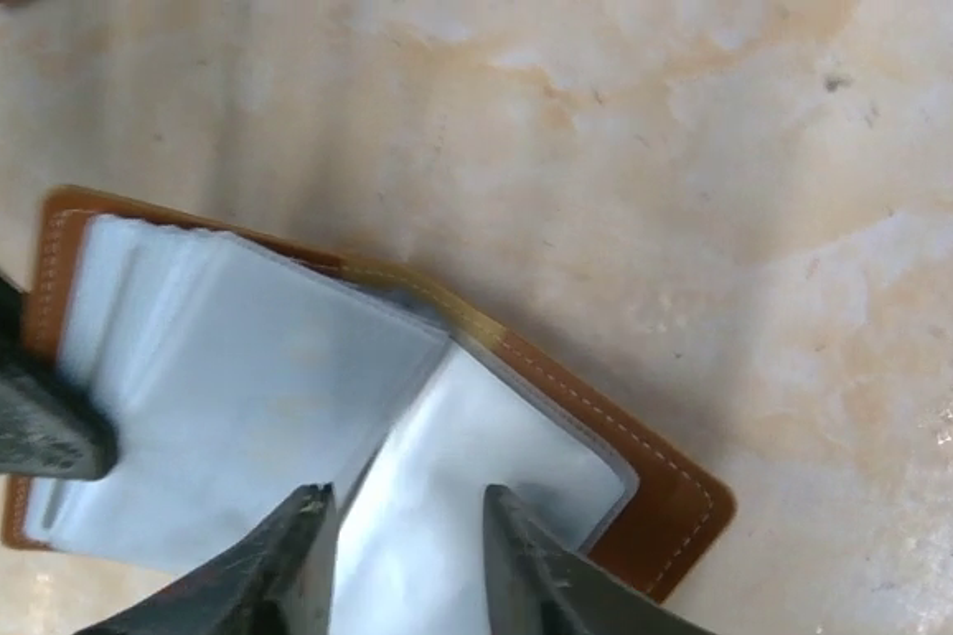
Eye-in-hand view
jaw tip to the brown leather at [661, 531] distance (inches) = 2.0
